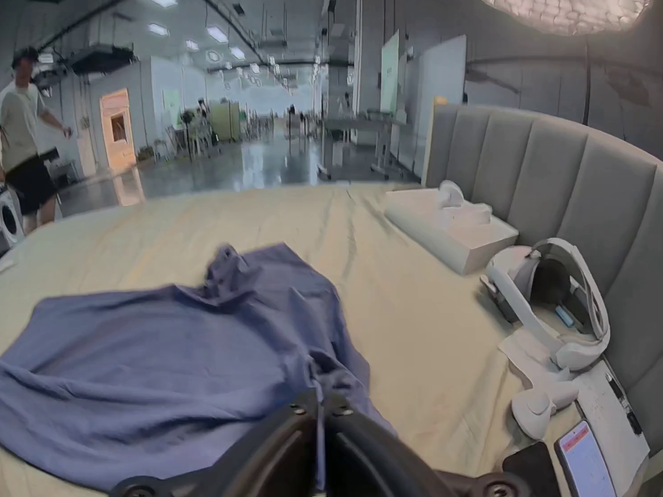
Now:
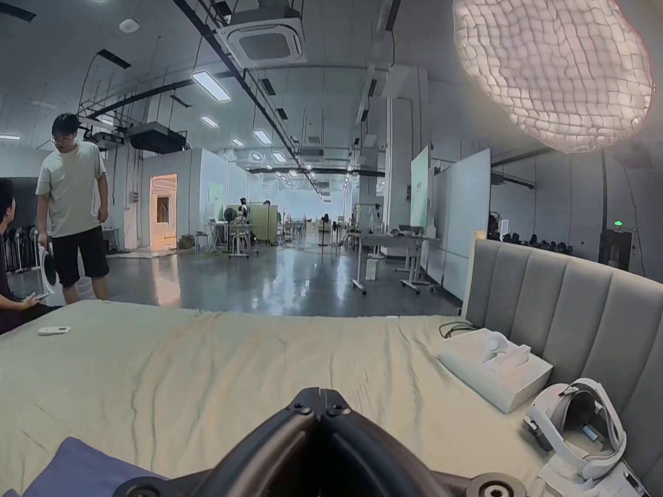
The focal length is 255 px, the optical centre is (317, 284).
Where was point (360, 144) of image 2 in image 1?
[328, 34]
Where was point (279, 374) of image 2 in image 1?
[205, 238]
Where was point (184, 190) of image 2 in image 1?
[137, 103]
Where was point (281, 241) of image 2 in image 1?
[246, 138]
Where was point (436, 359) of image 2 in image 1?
[381, 214]
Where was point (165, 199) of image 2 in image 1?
[119, 117]
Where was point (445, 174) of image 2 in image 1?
[417, 61]
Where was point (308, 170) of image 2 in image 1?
[272, 64]
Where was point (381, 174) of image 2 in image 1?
[351, 65]
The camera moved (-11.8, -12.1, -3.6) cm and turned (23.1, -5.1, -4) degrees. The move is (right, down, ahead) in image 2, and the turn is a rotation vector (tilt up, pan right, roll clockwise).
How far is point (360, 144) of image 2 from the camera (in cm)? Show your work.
Match in image 1: (328, 34)
Lens distortion: too large to triangulate
Estimated depth ≈ 665.5 cm
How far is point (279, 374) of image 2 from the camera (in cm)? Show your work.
Match in image 1: (205, 238)
Lens distortion: too large to triangulate
Estimated depth ≈ 61.8 cm
